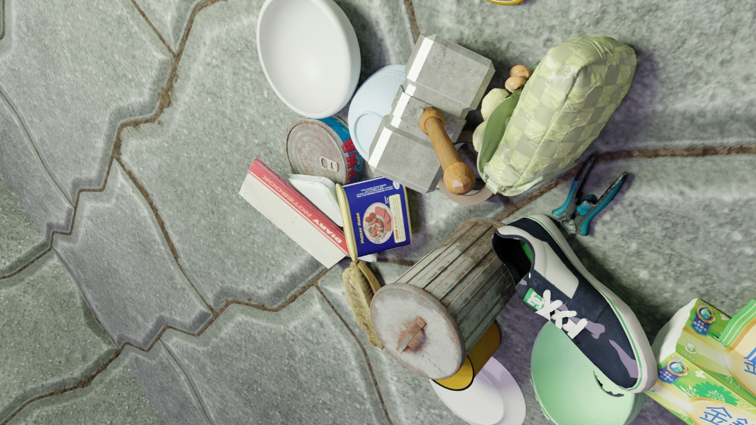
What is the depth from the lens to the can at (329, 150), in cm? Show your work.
Edges: (287, 158), (362, 158)
Physical size across the view ≈ 11.8 cm
Apparent size = 362 − 287 = 75 px
Focal length ≈ 540 px
Depth = focal length × physical size ÷ apparent size = 540 × 11.8 ÷ 75 = 85.0 cm
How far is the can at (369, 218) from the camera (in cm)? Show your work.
Edges: (367, 180), (383, 251)
Physical size across the view ≈ 10.8 cm
Apparent size = √((383 − 367)² + (251 − 180)²) = 73 px
Depth = focal length × physical size ÷ apparent size = 540 × 10.8 ÷ 73 = 79.9 cm
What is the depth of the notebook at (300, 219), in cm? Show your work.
Edges: (246, 175), (345, 257)
Physical size across the view ≈ 21.3 cm
Apparent size = √((345 − 246)² + (257 − 175)²) = 129 px
Depth = focal length × physical size ÷ apparent size = 540 × 21.3 ÷ 129 = 89.2 cm
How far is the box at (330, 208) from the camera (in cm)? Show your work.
Edges: (294, 174), (375, 261)
Physical size across the view ≈ 20.1 cm
Apparent size = √((375 − 294)² + (261 − 174)²) = 119 px
Depth = focal length × physical size ÷ apparent size = 540 × 20.1 ÷ 119 = 91.2 cm
